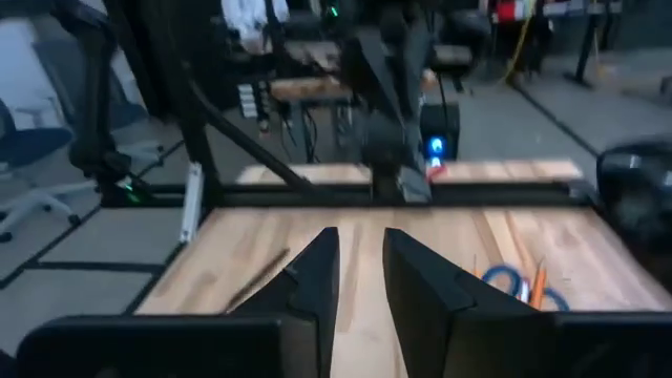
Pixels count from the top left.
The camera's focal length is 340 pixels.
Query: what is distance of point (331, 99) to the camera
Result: 161.2 cm.
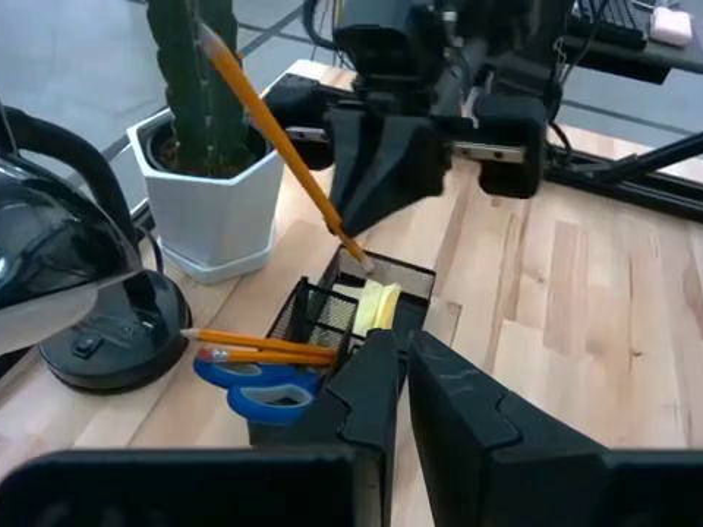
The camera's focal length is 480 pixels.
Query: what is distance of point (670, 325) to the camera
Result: 50.7 cm.
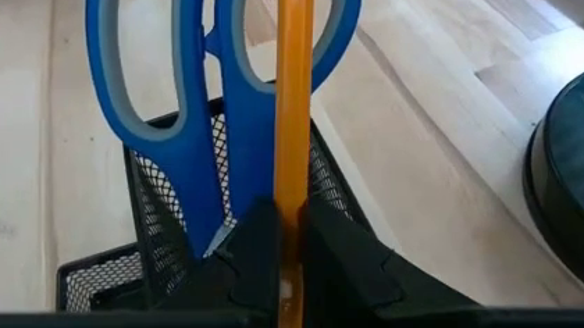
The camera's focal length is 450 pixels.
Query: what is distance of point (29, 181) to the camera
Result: 25.4 cm.
